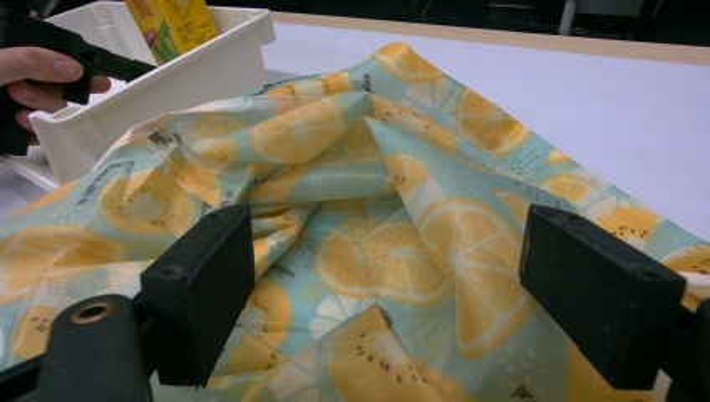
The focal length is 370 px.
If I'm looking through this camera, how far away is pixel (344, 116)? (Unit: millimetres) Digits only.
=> 175
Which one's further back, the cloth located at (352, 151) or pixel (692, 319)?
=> cloth located at (352, 151)
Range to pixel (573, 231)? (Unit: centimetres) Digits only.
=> 7.3
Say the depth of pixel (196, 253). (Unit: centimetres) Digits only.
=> 7.2
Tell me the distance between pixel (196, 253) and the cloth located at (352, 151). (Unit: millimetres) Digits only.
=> 127
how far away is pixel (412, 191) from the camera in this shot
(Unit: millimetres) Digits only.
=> 134
